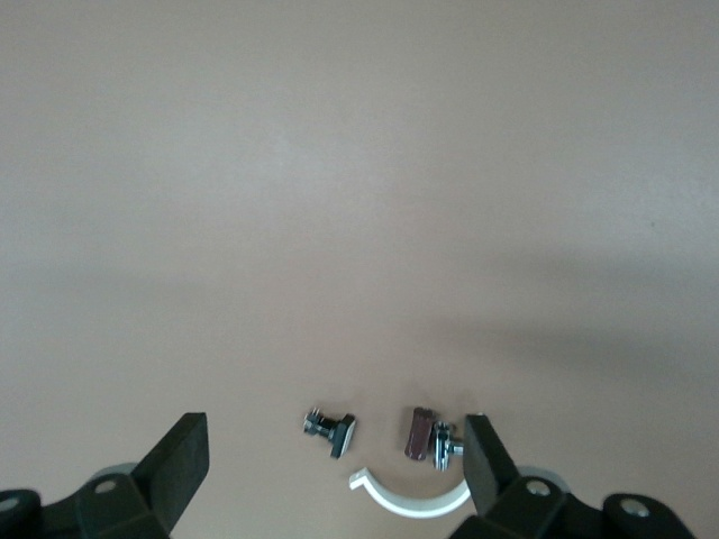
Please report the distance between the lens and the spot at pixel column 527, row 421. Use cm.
The spot at pixel column 527, row 421 appears at a camera distance of 55.0 cm.
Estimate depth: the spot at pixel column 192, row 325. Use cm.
The range from the camera to the spot at pixel column 192, row 325 is 59.1 cm.
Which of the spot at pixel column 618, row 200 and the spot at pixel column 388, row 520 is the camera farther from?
Of the spot at pixel column 618, row 200 and the spot at pixel column 388, row 520, the one with the larger depth is the spot at pixel column 388, row 520.
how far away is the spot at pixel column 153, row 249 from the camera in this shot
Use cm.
The estimated depth of the spot at pixel column 153, row 249 from the camera is 58.3 cm.
